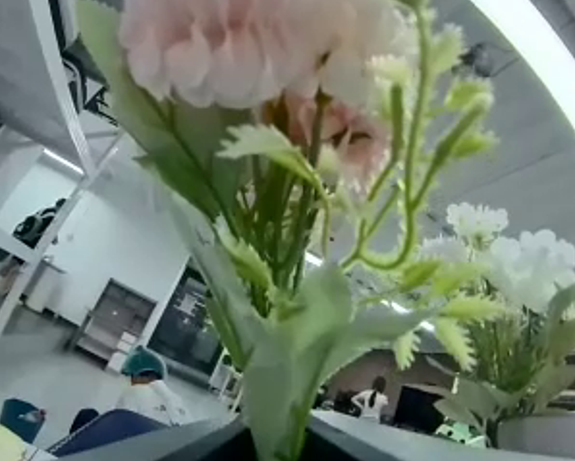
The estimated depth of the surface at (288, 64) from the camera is 3.5in.
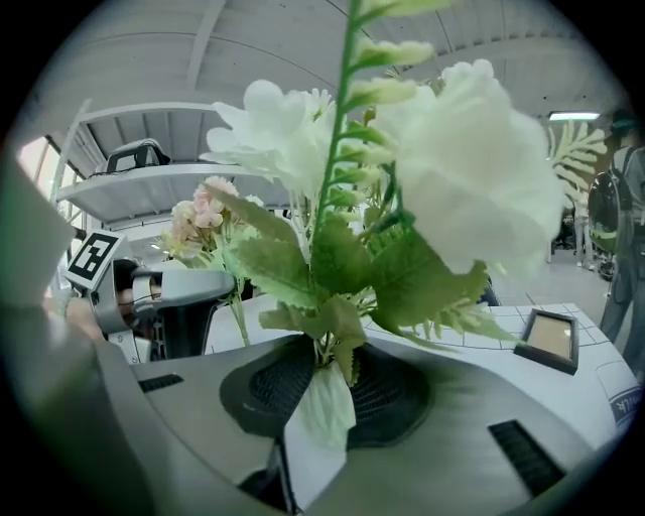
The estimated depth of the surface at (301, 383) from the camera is 3.4in.
